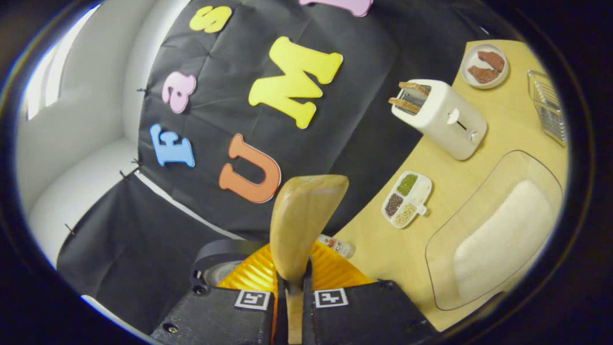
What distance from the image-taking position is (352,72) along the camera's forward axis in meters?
0.558

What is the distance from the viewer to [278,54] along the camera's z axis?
0.585m

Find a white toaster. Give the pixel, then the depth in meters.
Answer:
(440, 117), 0.276 meters

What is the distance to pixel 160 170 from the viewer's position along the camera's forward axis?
0.838 metres

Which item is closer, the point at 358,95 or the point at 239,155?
the point at 358,95

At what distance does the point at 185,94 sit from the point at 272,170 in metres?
0.618

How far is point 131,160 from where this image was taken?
86.4cm

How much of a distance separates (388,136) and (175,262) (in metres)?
1.277

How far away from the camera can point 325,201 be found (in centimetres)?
7.8

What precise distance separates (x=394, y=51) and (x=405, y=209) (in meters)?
0.606

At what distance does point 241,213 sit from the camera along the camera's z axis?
33.72 inches

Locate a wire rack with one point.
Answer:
(547, 106)

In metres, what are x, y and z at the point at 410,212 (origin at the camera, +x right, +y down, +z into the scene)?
(0.281, 0.124, 0.431)

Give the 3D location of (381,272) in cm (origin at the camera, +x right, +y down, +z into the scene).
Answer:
(19.6, 28.7, 37.7)

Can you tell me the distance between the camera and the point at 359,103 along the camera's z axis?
0.603m

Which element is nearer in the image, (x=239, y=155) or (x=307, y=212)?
(x=307, y=212)

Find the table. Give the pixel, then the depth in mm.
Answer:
[379,253], 445 mm

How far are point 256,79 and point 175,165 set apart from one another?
664mm

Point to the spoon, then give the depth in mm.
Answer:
(304, 224), 79 mm

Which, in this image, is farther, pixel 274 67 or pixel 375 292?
pixel 274 67

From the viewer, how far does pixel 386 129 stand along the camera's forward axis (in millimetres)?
615
